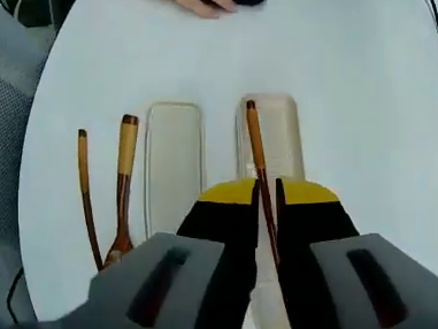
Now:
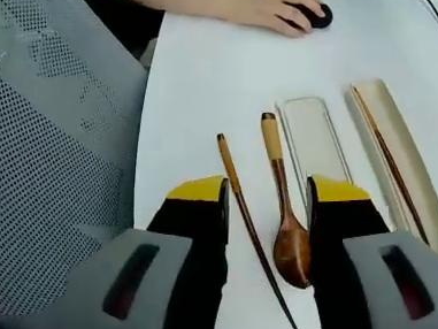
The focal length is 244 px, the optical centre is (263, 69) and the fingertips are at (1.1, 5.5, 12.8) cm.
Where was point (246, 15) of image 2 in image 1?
out of view
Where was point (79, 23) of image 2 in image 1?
out of view
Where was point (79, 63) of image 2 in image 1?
out of view
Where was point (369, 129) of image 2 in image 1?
[251, 162]
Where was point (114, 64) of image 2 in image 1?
[9, 48]
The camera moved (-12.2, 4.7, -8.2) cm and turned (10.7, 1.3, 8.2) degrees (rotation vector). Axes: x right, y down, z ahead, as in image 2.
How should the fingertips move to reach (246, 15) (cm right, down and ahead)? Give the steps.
Same point in image 1: out of view, so can't triangulate
Estimated depth ≈ 35.0 cm
Right of the camera ≈ -2.5 cm
Down from the camera ≈ -7.9 cm
Offset = (right, down, depth) - fingertips = (-2.5, -7.9, 35.0) - (1.1, 5.5, 12.8) = (-3.6, -13.4, 22.2) cm
If I closed now, would that point be between the fingertips? no
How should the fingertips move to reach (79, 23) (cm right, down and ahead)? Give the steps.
Same point in image 1: out of view, so can't triangulate
Estimated depth ≈ 19.8 cm
Right of the camera ≈ -19.3 cm
Down from the camera ≈ -4.8 cm
Offset = (right, down, depth) - fingertips = (-19.3, -4.8, 19.8) - (1.1, 5.5, 12.8) = (-20.4, -10.3, 7.0) cm
If I closed now, would that point be between the fingertips? no
